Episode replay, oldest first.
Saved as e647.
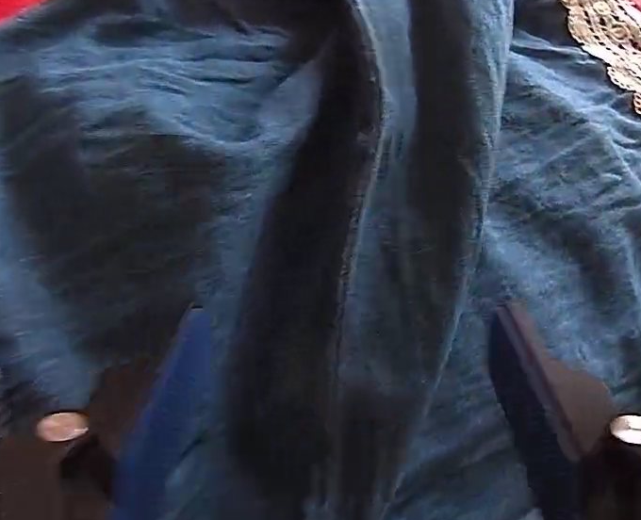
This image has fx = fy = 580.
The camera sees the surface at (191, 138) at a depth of 13.9 cm.
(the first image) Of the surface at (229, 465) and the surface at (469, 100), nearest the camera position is the surface at (229, 465).
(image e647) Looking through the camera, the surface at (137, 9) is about 16.5 cm away.
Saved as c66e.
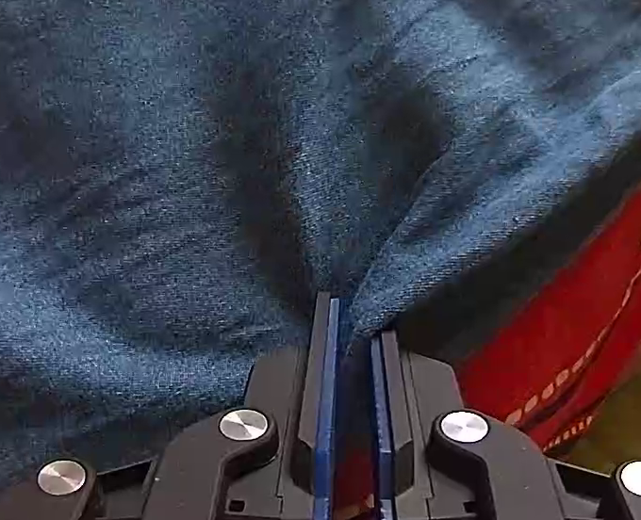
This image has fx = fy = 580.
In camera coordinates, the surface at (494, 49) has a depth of 13.8 cm.
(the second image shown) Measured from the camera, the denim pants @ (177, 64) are 12.7 cm away.
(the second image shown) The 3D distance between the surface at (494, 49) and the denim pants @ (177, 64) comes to 8.0 cm.
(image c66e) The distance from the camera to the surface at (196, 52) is 12.8 cm.
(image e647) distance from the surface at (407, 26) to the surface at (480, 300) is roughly 9.5 cm
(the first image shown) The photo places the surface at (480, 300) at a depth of 17.1 cm.
